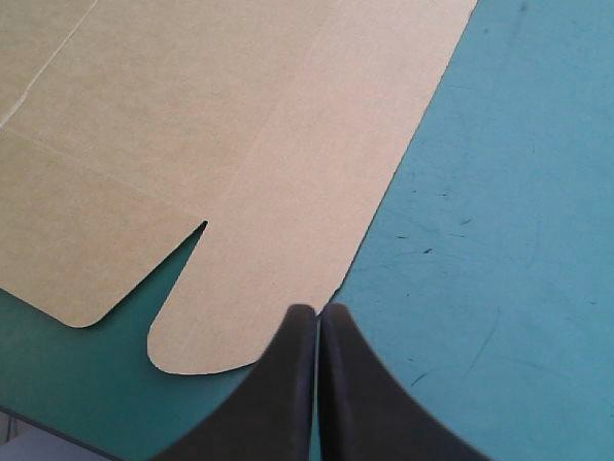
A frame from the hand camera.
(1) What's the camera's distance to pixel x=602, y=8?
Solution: 382 mm.
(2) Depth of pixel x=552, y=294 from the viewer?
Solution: 318 mm.
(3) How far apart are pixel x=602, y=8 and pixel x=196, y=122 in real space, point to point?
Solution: 319 mm.
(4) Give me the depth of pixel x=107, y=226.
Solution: 350 mm.
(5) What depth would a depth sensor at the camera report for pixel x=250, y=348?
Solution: 319 mm.
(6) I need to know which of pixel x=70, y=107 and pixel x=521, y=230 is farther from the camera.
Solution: Pixel x=70, y=107.
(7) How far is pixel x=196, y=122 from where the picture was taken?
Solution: 372 mm.
